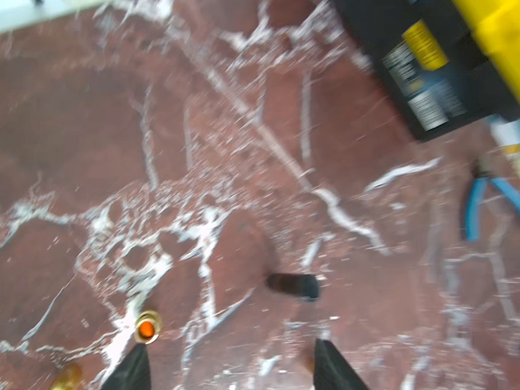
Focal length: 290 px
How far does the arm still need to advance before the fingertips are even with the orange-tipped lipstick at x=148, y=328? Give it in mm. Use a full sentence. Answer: The along-axis distance from the fingertips to the orange-tipped lipstick at x=148, y=328 works out to 89 mm.
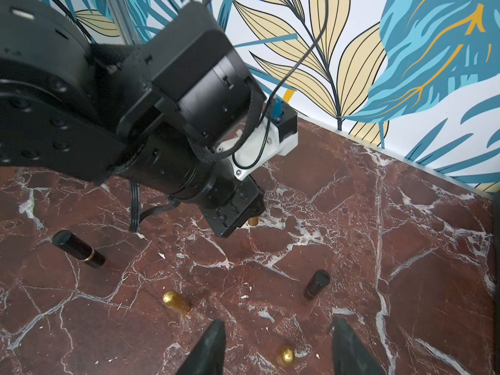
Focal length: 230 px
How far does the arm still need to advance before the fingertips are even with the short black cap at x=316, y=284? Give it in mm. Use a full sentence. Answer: The along-axis distance from the fingertips to the short black cap at x=316, y=284 works out to 150 mm.
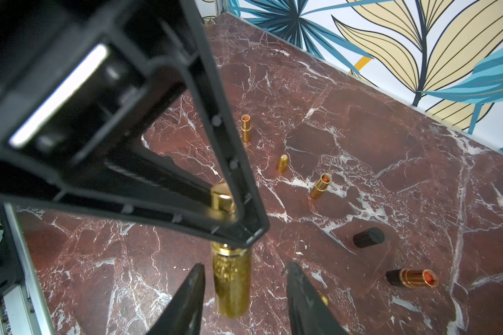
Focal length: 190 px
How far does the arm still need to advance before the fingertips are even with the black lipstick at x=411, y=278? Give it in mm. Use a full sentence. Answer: The along-axis distance from the fingertips to the black lipstick at x=411, y=278 works out to 88 mm.
